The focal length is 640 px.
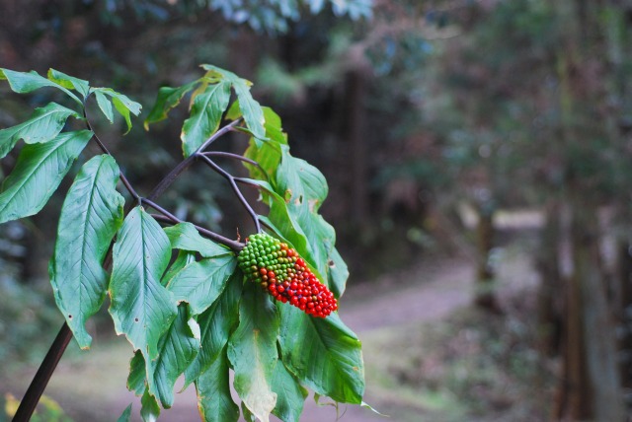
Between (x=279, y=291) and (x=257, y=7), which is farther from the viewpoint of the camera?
(x=257, y=7)

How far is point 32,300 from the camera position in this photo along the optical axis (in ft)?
28.8

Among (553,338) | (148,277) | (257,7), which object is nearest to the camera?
(148,277)

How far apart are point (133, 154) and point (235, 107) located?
3.20 meters

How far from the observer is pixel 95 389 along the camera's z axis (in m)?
7.99

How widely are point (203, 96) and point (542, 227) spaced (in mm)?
7189

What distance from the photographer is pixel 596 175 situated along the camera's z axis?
7.23 metres

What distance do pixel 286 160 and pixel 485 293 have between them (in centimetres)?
1110

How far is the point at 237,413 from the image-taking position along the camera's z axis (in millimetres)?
1644

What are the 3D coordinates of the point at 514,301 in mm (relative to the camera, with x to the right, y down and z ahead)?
(3941, 1789, 12578)

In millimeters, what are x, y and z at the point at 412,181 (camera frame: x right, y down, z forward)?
(2183, -660, 14398)

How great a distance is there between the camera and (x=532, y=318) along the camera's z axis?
11.6 metres

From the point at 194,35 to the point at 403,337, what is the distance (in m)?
6.78

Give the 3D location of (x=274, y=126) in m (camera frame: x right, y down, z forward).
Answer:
(-0.14, -0.28, 2.08)

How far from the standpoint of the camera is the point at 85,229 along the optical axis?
56.6 inches

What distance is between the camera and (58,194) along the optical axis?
29.6 feet

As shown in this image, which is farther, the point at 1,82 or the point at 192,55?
the point at 192,55

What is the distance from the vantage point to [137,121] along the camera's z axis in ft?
17.1

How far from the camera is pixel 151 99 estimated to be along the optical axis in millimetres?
4656

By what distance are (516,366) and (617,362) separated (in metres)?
2.39

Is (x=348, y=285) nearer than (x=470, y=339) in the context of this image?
No

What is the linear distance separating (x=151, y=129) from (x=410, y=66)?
19.5ft

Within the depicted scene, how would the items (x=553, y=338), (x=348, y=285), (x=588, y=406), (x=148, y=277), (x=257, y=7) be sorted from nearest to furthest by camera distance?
(x=148, y=277) → (x=257, y=7) → (x=588, y=406) → (x=553, y=338) → (x=348, y=285)
